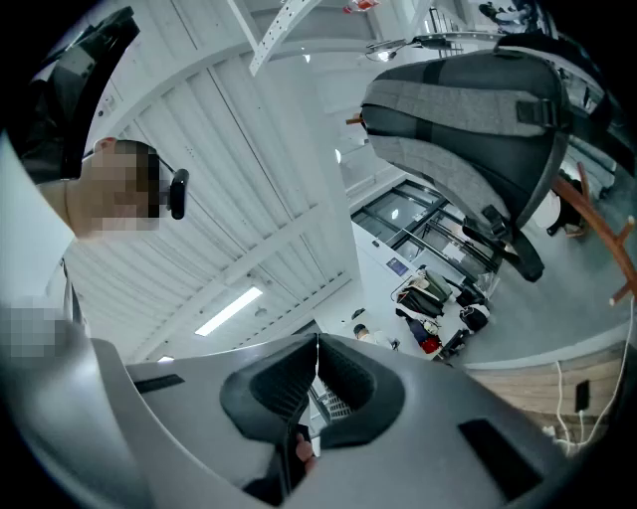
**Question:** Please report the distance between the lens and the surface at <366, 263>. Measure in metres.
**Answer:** It's roughly 3.725 metres from the lens.

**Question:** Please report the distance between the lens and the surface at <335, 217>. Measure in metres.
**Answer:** It's roughly 2.027 metres from the lens.

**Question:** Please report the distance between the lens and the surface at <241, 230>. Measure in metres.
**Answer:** It's roughly 1.657 metres from the lens.

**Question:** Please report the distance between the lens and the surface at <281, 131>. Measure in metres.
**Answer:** It's roughly 1.240 metres from the lens.

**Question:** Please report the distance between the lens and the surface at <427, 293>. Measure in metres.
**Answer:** It's roughly 2.412 metres from the lens.

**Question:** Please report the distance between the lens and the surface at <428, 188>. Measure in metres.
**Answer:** It's roughly 5.176 metres from the lens.

